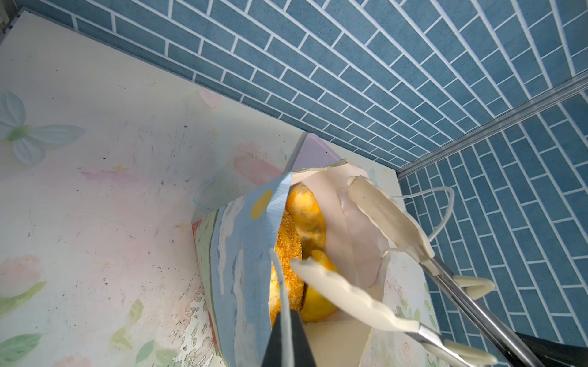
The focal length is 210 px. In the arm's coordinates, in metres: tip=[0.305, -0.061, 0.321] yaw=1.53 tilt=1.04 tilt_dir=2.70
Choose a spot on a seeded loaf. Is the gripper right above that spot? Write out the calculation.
Seeded loaf: pixel (288, 251)
Spot straight below the gripper: (176, 313)
Gap right in the image ≈ 0.070 m
Gap up in the image ≈ 0.058 m
Image right, in the arm's axes = (cos(yaw), sin(yaw)) = (cos(1.53), sin(1.53)) = (0.041, 0.999)
Image up, in the arm's axes = (-sin(yaw), cos(yaw)) = (-0.999, 0.041)
Move = gap right · image right + gap up · image up = 0.070 · (0.041, 0.999) + 0.058 · (-0.999, 0.041) = (-0.055, 0.072) m
Goal = tip + move = (0.305, -0.061) + (-0.055, 0.072) = (0.250, 0.011) m
Length of the move = √((-0.055)² + 0.072²) = 0.091 m
Lined up (within 0.02 m)? 0.091 ≥ 0.02, so no
